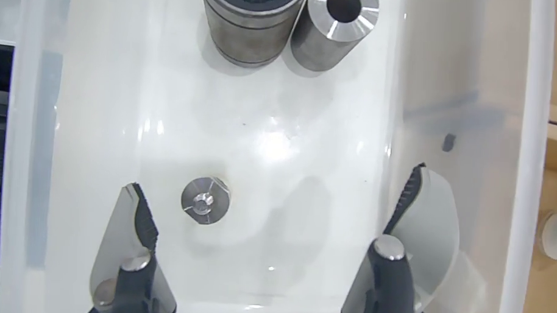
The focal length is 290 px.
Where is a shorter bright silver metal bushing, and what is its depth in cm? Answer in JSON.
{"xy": [335, 22], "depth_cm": 14.6}
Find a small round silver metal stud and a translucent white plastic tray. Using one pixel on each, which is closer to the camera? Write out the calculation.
Small round silver metal stud: pixel (206, 199), depth ≈ 14.6 cm
Translucent white plastic tray: pixel (528, 49), depth ≈ 11.0 cm
Comparison: 11.0 < 14.6
Answer: translucent white plastic tray
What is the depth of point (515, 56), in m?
0.116
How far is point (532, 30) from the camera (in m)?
0.109
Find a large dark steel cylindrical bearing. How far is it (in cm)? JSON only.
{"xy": [254, 12], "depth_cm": 12.4}
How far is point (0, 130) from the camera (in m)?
0.460
